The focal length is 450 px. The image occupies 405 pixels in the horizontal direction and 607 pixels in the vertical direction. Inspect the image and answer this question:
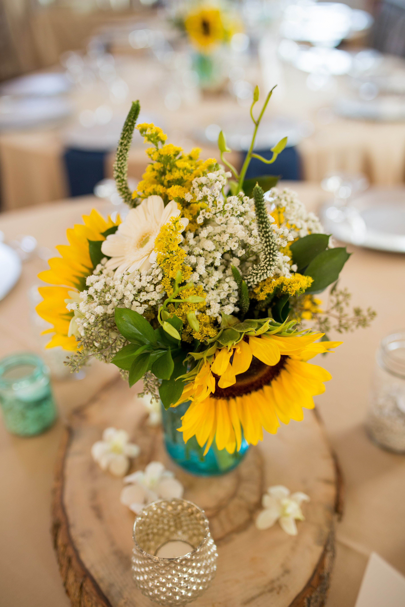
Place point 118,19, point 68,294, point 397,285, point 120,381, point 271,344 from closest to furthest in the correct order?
point 271,344
point 68,294
point 120,381
point 397,285
point 118,19

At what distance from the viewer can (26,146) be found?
171 cm

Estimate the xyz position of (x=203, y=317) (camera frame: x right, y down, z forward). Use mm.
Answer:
(2, 15, 484)

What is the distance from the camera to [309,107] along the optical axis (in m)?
1.97

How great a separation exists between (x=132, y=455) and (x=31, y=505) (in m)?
0.17

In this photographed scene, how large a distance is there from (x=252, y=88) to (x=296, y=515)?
2029 mm

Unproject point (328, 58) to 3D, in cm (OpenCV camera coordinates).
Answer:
(68, -133, 244)

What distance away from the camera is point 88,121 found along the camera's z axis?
187 centimetres

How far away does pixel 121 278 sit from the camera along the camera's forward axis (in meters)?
0.49

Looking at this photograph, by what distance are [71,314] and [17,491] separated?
0.36m

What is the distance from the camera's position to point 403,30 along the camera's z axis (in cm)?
307

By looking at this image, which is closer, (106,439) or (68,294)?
(68,294)

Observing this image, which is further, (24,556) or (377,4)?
(377,4)

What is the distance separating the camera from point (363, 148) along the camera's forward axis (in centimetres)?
170

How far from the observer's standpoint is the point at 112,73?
2.19 meters

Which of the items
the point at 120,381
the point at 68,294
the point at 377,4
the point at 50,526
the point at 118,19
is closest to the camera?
the point at 68,294

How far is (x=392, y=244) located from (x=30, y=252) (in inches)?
37.8

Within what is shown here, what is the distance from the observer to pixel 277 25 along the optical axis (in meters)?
2.72

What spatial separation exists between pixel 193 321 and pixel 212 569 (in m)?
0.30

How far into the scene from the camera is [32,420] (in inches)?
31.0

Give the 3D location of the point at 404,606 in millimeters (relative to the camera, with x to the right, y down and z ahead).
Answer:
(261, 391, 579)

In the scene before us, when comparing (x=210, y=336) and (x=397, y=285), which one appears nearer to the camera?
(x=210, y=336)

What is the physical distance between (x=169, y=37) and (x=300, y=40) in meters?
2.13
